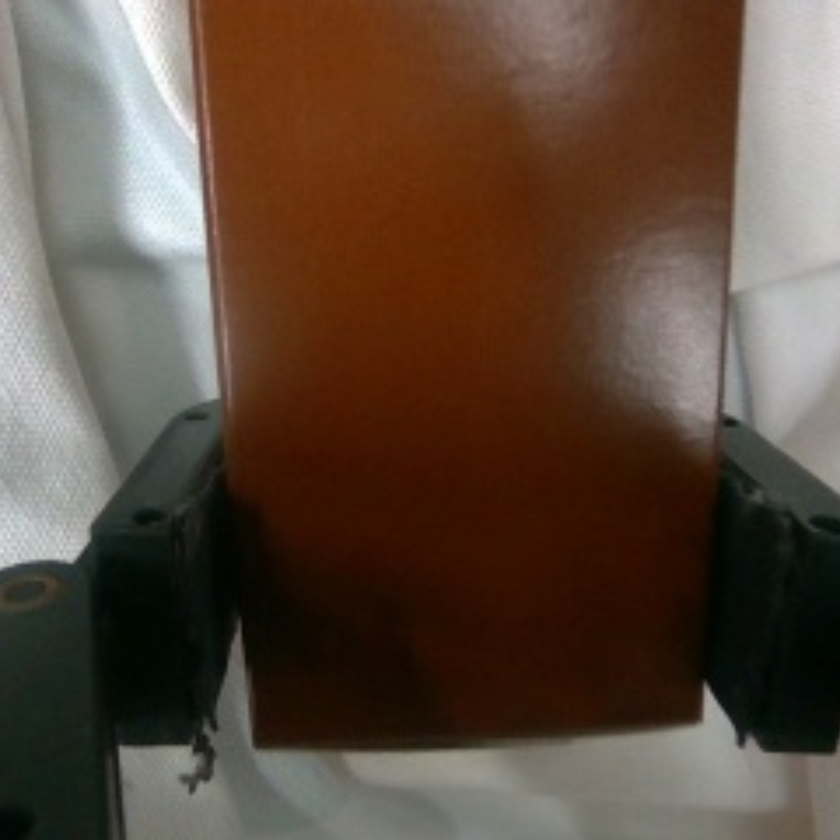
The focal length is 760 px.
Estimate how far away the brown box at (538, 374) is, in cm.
7.3
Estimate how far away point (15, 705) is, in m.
0.055
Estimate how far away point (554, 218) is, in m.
0.070
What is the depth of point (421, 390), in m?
0.074
